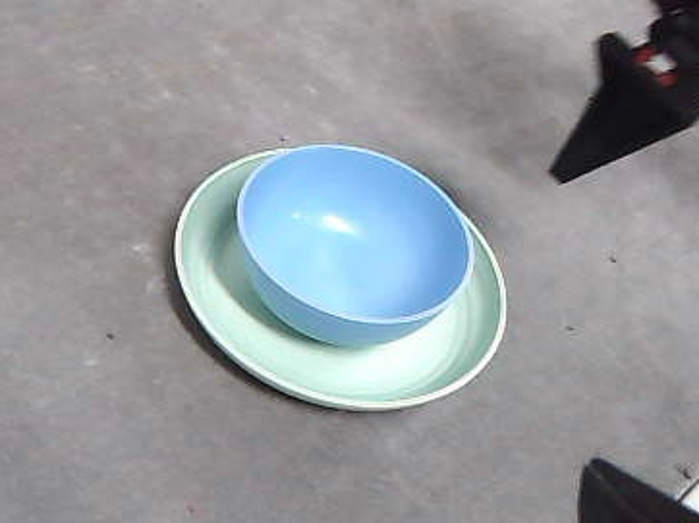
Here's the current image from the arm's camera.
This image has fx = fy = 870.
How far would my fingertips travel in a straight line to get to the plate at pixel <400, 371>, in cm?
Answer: 38.2 cm away.
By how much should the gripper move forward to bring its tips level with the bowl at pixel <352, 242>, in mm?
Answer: Around 413 mm forward.
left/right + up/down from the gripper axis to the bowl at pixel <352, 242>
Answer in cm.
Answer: The sideways and vertical offset from the gripper's axis to the bowl at pixel <352, 242> is 5.7 cm to the right and 9.8 cm down.
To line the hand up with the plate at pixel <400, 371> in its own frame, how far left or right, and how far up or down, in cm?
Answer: Move 7.9 cm to the right and 15.2 cm down.
